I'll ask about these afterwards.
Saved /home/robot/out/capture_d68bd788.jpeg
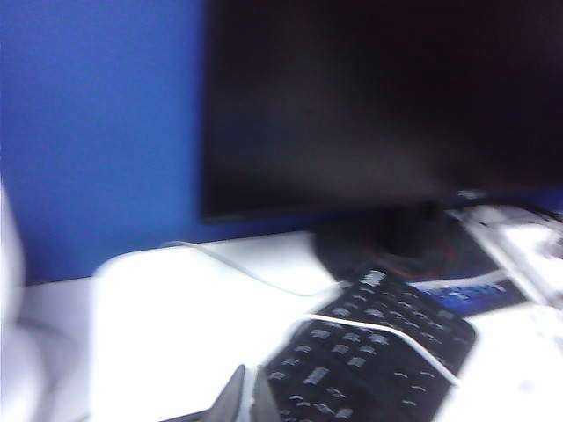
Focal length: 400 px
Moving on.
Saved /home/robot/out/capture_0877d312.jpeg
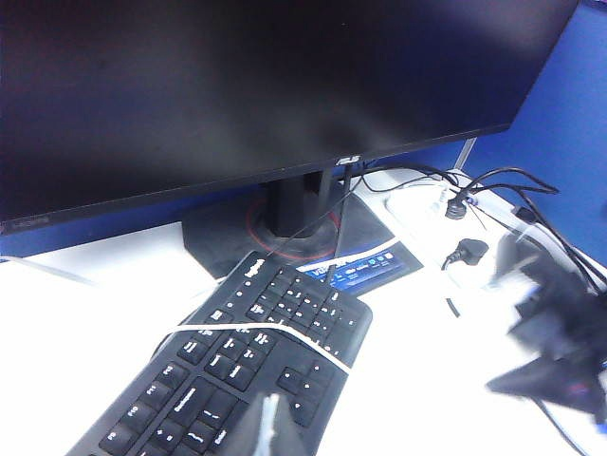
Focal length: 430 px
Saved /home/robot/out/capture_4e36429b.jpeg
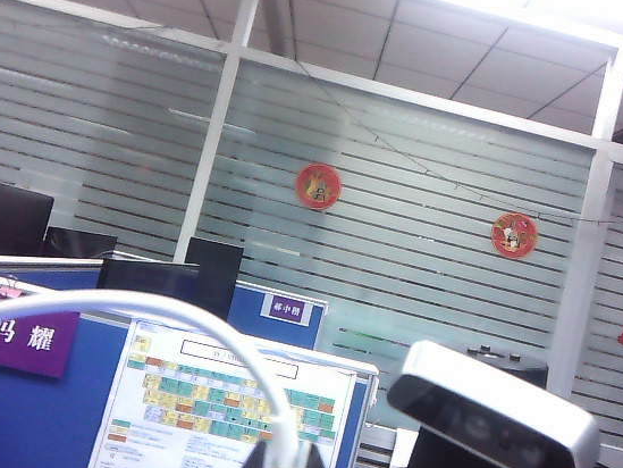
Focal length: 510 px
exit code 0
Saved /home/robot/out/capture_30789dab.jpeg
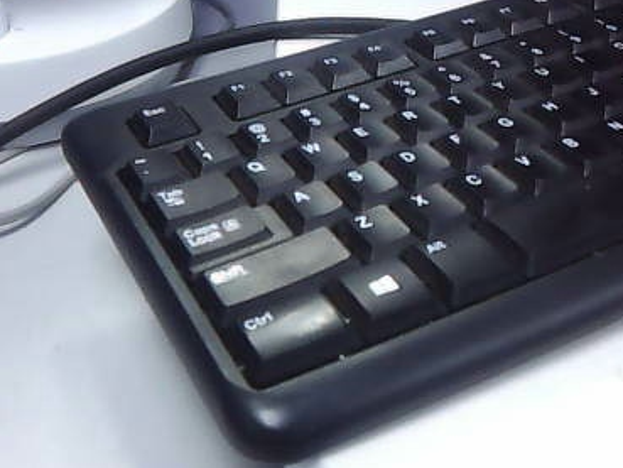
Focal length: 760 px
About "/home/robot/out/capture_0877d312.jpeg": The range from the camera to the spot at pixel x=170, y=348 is 357mm.
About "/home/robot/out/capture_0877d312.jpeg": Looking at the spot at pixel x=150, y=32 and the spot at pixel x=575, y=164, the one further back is the spot at pixel x=575, y=164.
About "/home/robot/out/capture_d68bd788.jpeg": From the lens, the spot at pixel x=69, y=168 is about 420mm away.
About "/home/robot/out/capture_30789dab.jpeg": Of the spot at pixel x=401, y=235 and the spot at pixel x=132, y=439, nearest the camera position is the spot at pixel x=401, y=235.
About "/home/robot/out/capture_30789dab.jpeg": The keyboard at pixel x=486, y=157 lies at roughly 227mm from the camera.
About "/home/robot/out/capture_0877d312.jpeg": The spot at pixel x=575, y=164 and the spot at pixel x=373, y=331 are 479mm apart.
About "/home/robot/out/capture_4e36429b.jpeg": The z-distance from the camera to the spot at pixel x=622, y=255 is 1556mm.
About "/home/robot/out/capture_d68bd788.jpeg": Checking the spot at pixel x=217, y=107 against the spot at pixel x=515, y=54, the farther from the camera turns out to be the spot at pixel x=515, y=54.
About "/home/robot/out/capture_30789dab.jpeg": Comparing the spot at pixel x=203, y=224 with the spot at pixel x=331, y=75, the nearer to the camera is the spot at pixel x=203, y=224.
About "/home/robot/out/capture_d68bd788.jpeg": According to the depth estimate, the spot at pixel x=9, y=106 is 364mm from the camera.
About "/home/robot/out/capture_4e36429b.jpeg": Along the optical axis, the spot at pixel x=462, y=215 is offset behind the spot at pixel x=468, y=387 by 1410mm.
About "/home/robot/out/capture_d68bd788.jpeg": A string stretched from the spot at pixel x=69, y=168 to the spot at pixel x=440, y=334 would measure 427mm.
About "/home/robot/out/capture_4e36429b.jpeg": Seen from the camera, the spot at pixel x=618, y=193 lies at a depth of 1566mm.
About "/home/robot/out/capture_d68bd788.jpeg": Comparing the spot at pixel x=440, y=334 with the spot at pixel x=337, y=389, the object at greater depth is the spot at pixel x=440, y=334.
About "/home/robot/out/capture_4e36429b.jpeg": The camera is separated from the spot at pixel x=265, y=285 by 1618mm.
